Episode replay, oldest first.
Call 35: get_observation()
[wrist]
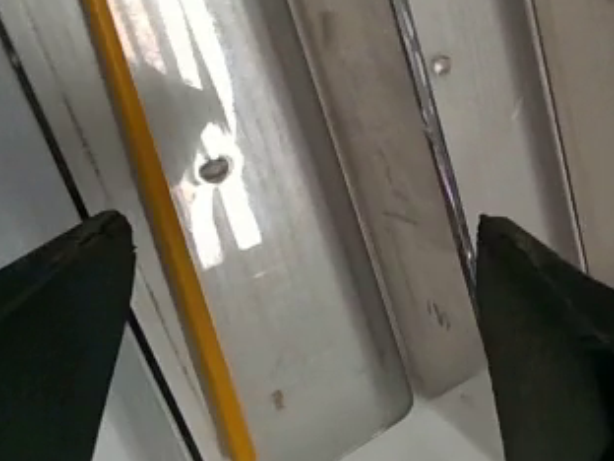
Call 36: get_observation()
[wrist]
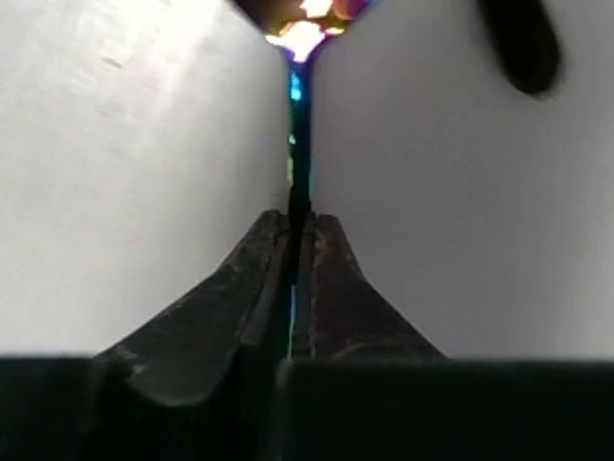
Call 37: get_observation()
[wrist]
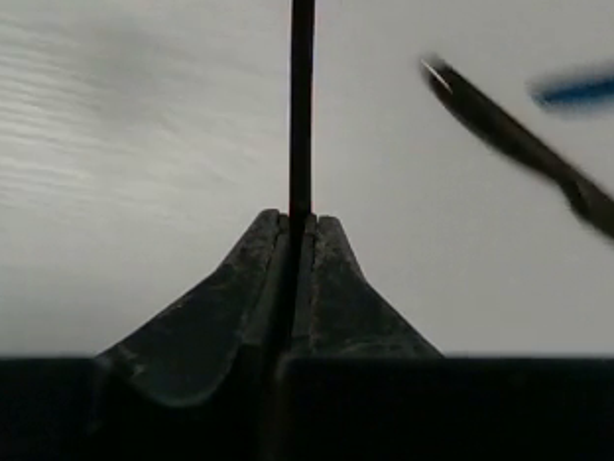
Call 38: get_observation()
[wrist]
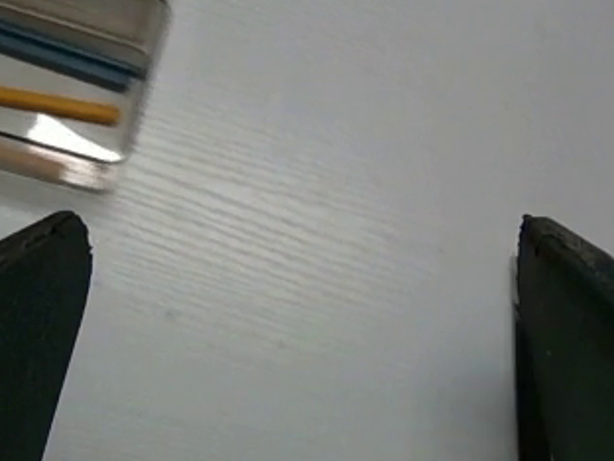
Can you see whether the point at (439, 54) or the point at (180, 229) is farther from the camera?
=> The point at (439, 54) is the more distant one.
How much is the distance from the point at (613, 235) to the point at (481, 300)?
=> The distance is about 94 millimetres.
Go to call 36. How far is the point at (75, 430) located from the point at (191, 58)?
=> roughly 111 millimetres
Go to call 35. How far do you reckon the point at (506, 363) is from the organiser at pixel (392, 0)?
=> Around 82 millimetres.
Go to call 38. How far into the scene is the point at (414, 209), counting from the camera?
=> That's 403 millimetres.
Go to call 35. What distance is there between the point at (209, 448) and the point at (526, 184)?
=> The distance is about 137 millimetres.
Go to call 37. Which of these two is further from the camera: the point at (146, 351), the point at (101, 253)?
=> The point at (101, 253), it's more distant.
